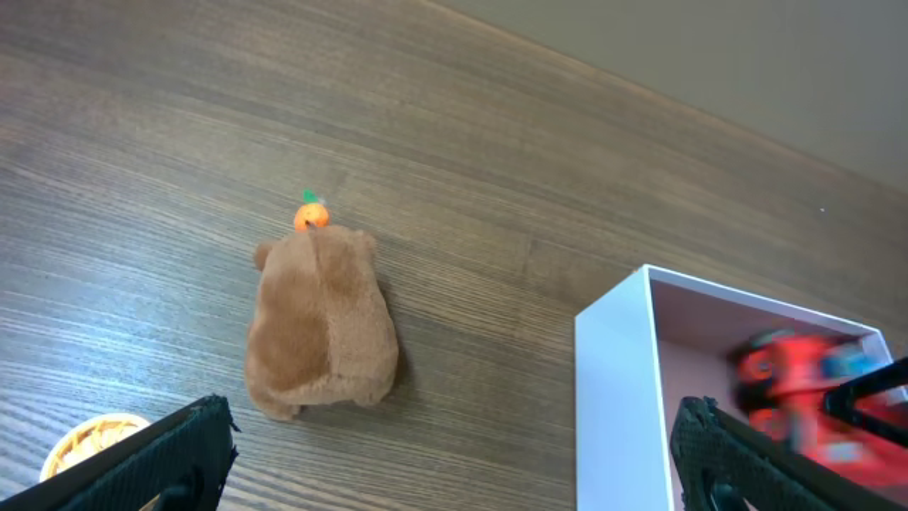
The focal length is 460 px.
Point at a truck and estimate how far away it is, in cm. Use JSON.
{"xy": [802, 391], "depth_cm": 31.3}
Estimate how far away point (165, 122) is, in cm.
35.1
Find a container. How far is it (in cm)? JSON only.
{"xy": [610, 398], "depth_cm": 29.3}
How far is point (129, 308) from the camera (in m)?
0.279
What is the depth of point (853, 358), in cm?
32.2
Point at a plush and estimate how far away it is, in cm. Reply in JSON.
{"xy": [319, 327], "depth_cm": 21.9}
